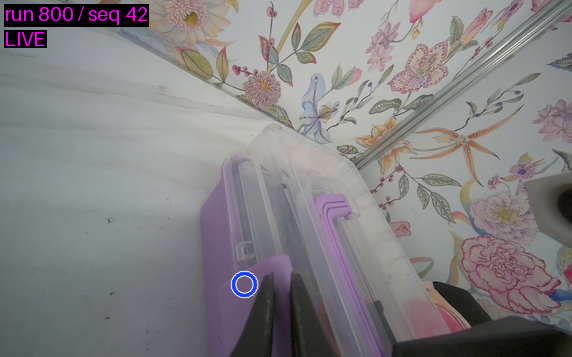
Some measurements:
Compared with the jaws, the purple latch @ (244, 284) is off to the left.
